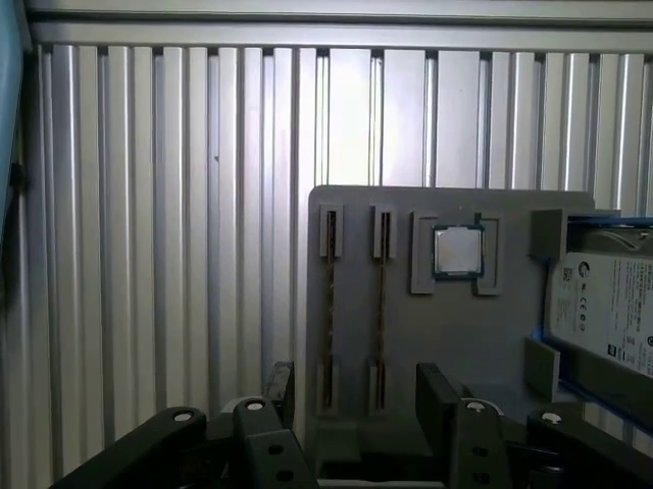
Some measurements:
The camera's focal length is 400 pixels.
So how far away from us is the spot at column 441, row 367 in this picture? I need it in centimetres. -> 29.3
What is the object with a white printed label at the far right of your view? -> It looks like a hard drive sitting in a grey holder.
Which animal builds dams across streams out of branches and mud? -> Beavers build dams out of branches and mud.
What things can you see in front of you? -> A processor chip, two upright memory sticks, a hard drive, a grey fixture, a ridged metal surface and black gripper fingers
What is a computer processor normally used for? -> Running a computer's instructions
